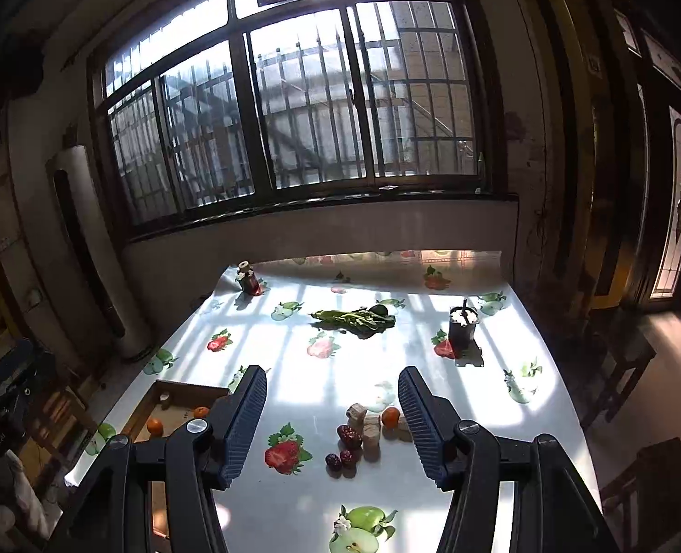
How far away does the spot at x=145, y=410 sit from the point where this was shot, in m? Use a full sentence. Answer: The camera sees the spot at x=145, y=410 at a depth of 0.43 meters.
For the spot at x=540, y=207 and the spot at x=134, y=301, which is farther from the camera? Use a full sentence. Answer: Of the spot at x=540, y=207 and the spot at x=134, y=301, the camera is farther from the spot at x=134, y=301.
In this image, which is closer: the spot at x=204, y=242 or the spot at x=327, y=494? Use a full sentence. Answer: Between the spot at x=327, y=494 and the spot at x=204, y=242, the nearer to the camera turns out to be the spot at x=327, y=494.
Depth check: which is nearer the camera, the spot at x=90, y=299 or the spot at x=208, y=506? Use a full sentence. Answer: Of the spot at x=90, y=299 and the spot at x=208, y=506, the shallower in depth is the spot at x=208, y=506.
Tell me the distance between the spot at x=90, y=299 and the spot at x=540, y=207. In m, please. Use a full sentence. Answer: Between the spot at x=90, y=299 and the spot at x=540, y=207, the distance is 3.00 meters.
For the log: distance between the spot at x=327, y=494 and the spot at x=204, y=242, in m? Use a full sentence. Answer: The distance separating the spot at x=327, y=494 and the spot at x=204, y=242 is roughly 1.61 meters.
